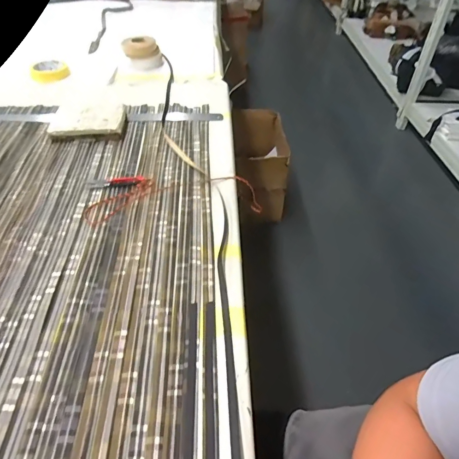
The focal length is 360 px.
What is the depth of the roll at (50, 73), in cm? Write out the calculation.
Edges: (30, 75), (69, 67)
Real span ~ 10.8 cm
Span in pixels = sqrt((69 - 30)**2 + (75 - 67)**2) = 40 px
Distance = focal length * real span / span in pixels = 360 * 10.8 / 40 = 97.2 cm
